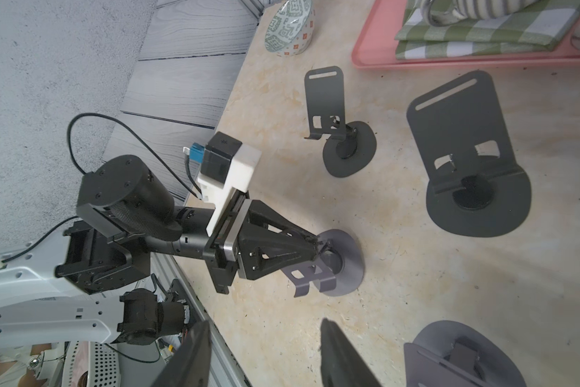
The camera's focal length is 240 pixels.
- gripper approach offset of the grey stand at (349, 148) (inches): 11
- lateral correction for the grey stand at (349, 148): right
